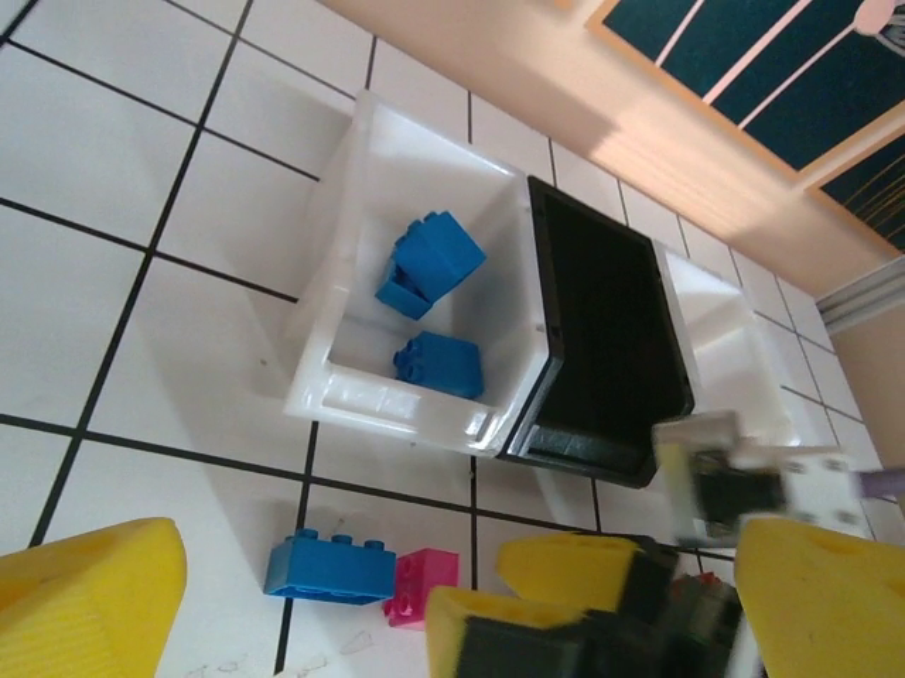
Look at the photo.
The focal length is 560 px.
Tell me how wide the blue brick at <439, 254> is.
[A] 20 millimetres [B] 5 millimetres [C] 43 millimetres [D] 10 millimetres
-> C
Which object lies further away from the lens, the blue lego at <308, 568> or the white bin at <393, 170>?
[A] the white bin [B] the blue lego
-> A
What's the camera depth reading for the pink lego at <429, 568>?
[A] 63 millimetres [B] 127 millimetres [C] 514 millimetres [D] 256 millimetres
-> D
